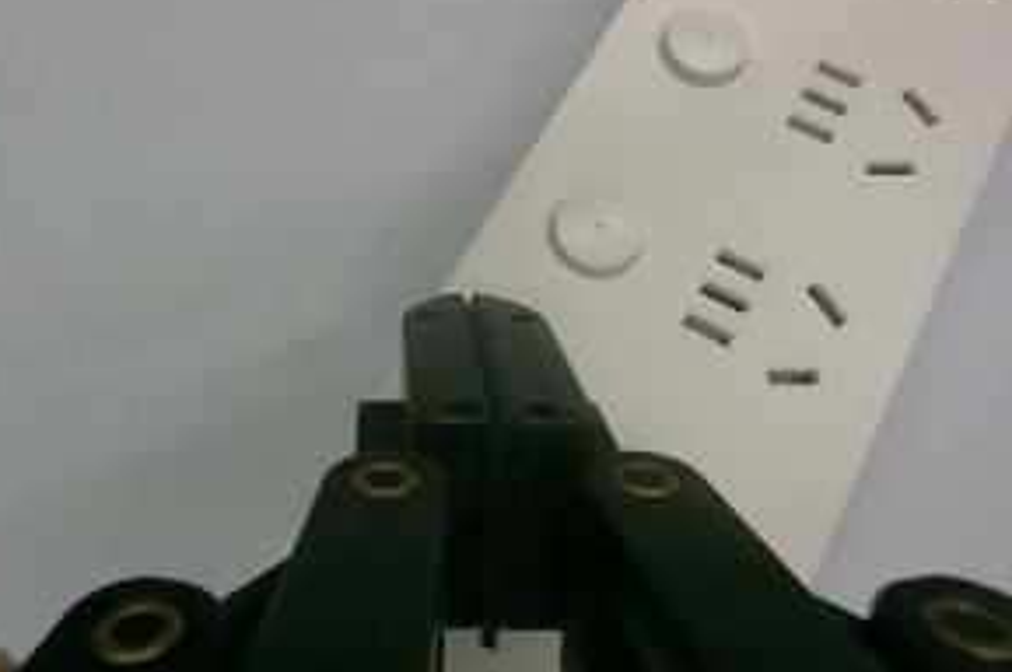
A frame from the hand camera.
Scanning the photo from left to right, which object comes up first: the round button located at (600,232) or the power strip?
the round button
Pushing the round button located at (600,232) over toward the power strip: right or left, camera view?
right
